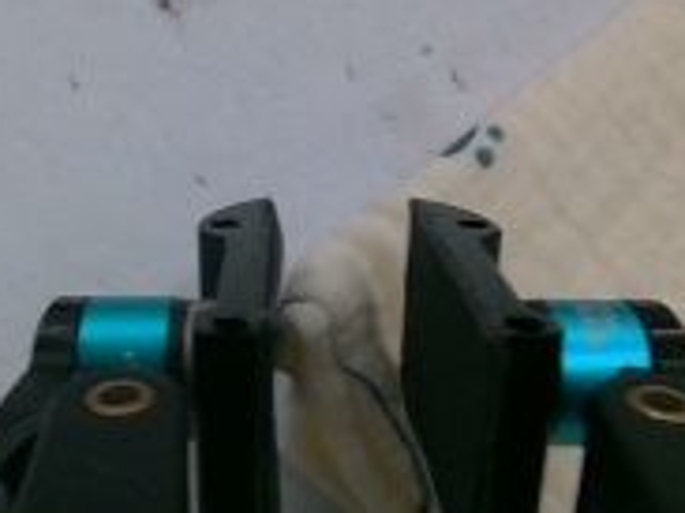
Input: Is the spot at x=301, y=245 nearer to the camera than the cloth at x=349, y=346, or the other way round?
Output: The closer one is the cloth at x=349, y=346.
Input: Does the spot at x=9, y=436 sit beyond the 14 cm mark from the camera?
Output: Nope
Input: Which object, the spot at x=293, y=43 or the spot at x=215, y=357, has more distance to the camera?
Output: My answer is the spot at x=293, y=43.
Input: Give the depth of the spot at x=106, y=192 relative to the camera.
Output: Depth: 13.4 cm.
